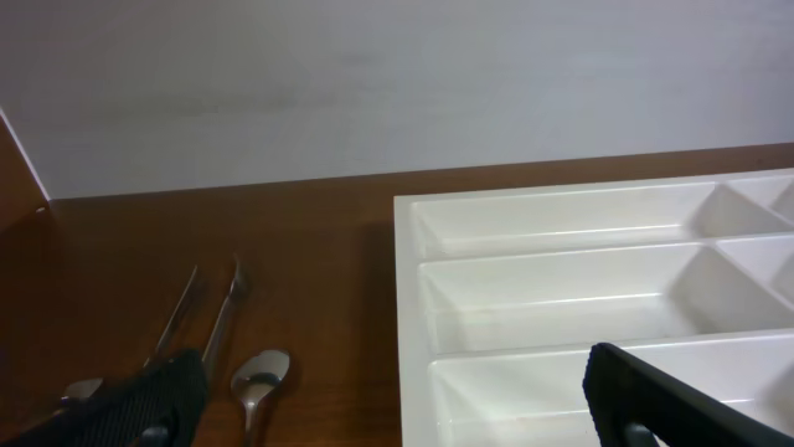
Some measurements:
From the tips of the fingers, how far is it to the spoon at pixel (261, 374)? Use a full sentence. The gap between the jaw tips and the spoon at pixel (261, 374) is about 24.7 cm.
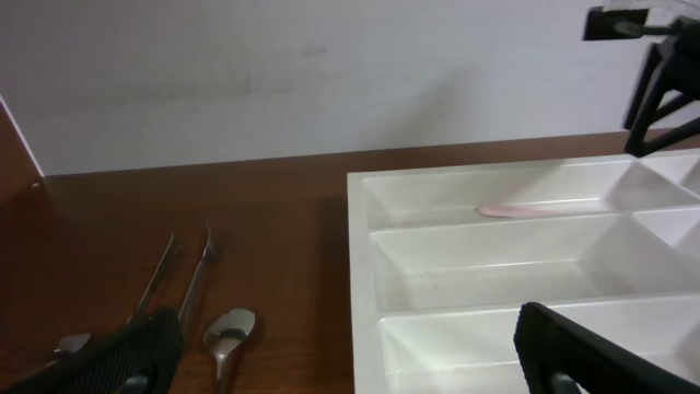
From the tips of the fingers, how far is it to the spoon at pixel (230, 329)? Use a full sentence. The gap between the jaw tips and the spoon at pixel (230, 329) is about 24.6 cm.
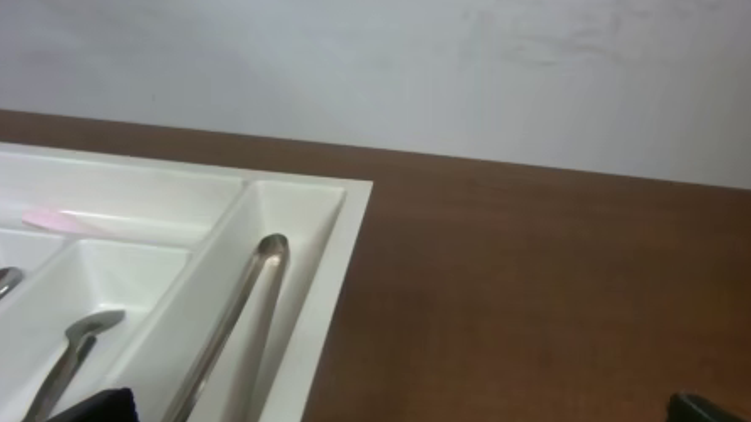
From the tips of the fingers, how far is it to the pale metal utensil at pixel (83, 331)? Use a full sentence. The gap between the jaw tips and the pale metal utensil at pixel (83, 331) is about 31.6 cm.
